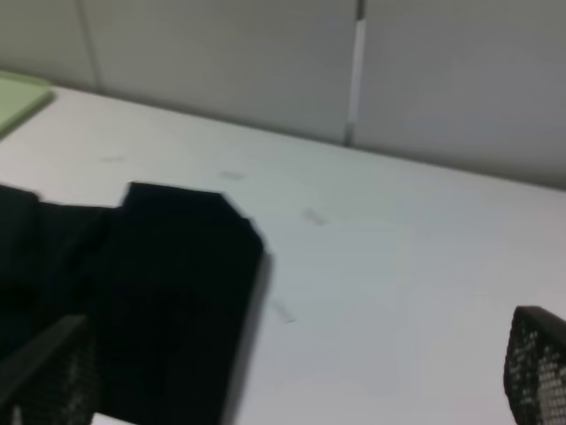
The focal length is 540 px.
Pixel (180, 63) further away than pixel (166, 324)?
[a] No
[b] Yes
b

Find the depth of pixel (86, 197).
[a] 3.615m
[b] 1.148m
[c] 2.037m
[d] 0.647m
d

depth from camera for pixel (277, 359)
[a] 0.474m
[b] 0.251m
[c] 0.896m
[d] 1.693m
a

Can you tell how far pixel (39, 22) is from the camera?
[a] 0.779m
[b] 0.212m
[c] 0.407m
[d] 1.494m
a

what is distance of pixel (82, 50) to the camera
[a] 0.789m
[b] 0.366m
a

Roughly how far is pixel (180, 63) from pixel (277, 359) in the actual scene?
[a] 0.150m
[b] 0.262m
[c] 0.457m
c

